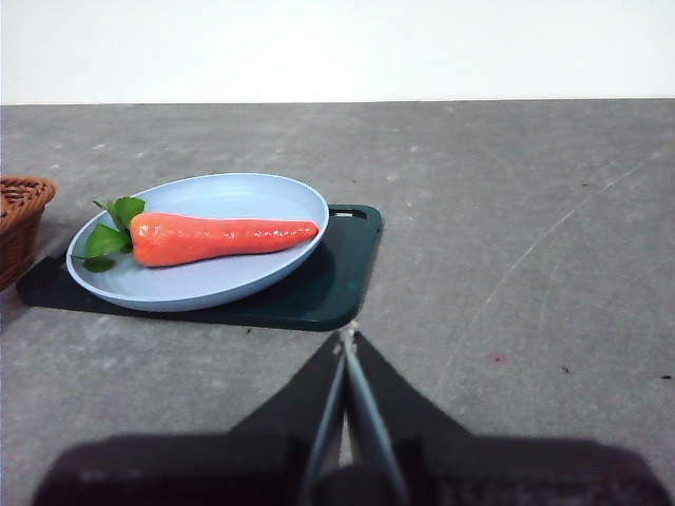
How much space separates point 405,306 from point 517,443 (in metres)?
0.274

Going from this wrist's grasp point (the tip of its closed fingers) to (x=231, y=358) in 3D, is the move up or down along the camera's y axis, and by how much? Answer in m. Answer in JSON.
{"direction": "down", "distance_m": 0.038}

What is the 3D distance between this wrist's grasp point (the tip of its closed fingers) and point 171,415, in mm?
183

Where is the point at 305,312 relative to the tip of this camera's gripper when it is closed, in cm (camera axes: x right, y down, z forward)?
(-2.8, 1.2, 19.7)

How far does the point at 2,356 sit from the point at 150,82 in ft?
2.008

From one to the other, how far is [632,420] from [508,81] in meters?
0.570

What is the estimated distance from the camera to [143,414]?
267 mm

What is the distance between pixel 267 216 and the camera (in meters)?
0.425

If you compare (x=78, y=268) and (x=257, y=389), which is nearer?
(x=257, y=389)

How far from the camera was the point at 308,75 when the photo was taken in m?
0.746

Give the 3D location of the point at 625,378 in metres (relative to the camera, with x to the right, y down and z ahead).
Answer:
(0.156, 0.071, 0.266)

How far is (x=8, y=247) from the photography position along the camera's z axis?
0.363m

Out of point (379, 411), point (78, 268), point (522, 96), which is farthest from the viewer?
point (522, 96)

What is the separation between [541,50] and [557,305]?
48.6 centimetres

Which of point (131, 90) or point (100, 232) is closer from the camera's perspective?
point (100, 232)

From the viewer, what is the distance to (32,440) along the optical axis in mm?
256

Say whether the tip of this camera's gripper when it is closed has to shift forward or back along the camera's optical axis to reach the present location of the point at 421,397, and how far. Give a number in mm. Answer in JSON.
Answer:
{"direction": "back", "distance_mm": 31}

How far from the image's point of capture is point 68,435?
25.8cm

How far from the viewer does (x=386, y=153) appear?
569 mm

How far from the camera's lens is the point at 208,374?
290 millimetres

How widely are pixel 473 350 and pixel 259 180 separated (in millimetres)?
260

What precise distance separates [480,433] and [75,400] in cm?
22.9

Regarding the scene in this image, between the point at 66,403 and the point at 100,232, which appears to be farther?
the point at 100,232

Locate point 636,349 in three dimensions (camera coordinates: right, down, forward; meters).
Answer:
(0.172, 0.058, 0.283)

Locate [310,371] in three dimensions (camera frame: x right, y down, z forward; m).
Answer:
(-0.008, 0.026, 0.102)

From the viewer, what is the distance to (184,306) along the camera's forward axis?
1.024 ft

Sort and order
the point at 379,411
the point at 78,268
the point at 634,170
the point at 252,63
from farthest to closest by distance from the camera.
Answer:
1. the point at 252,63
2. the point at 634,170
3. the point at 78,268
4. the point at 379,411
